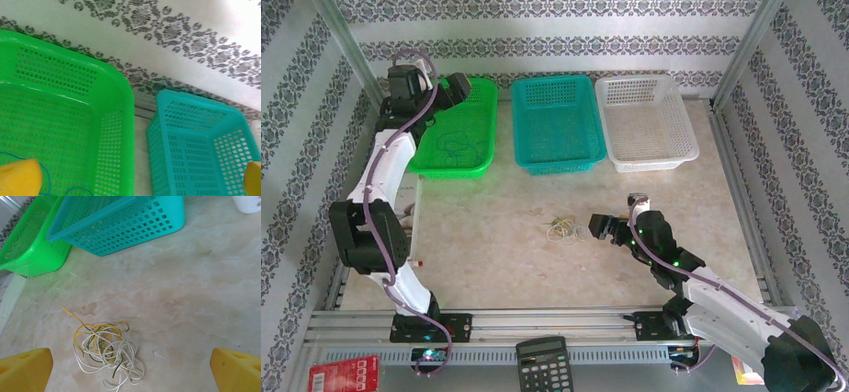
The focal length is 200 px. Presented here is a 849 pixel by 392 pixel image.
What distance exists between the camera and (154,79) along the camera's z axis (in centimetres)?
43.6

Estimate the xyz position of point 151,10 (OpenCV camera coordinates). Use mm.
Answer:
(32, -132, 305)

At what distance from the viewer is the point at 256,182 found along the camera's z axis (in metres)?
0.084

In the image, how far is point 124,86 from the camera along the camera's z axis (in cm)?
37.0

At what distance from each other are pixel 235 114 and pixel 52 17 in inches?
17.31

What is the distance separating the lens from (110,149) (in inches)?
13.40

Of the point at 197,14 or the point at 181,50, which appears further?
the point at 181,50

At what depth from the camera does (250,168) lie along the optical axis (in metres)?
0.089

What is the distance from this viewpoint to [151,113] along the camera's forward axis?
1.653ft

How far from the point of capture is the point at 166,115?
447 mm

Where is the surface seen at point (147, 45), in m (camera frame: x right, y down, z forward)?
(0.031, -0.093, 0.360)

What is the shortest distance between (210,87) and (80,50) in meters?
0.289

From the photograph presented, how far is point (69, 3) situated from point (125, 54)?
0.411ft

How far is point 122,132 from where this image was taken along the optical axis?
0.326 metres

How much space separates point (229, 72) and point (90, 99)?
0.952 feet

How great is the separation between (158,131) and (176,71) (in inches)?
5.00

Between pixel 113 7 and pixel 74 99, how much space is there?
19.4 centimetres

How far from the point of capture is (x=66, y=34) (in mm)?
345

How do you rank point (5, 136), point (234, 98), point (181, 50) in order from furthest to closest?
point (234, 98), point (181, 50), point (5, 136)

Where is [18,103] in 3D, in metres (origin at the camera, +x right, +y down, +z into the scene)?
(-0.194, 0.010, 0.361)

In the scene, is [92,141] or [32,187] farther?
[92,141]

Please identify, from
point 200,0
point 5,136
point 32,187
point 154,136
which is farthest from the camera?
point 154,136
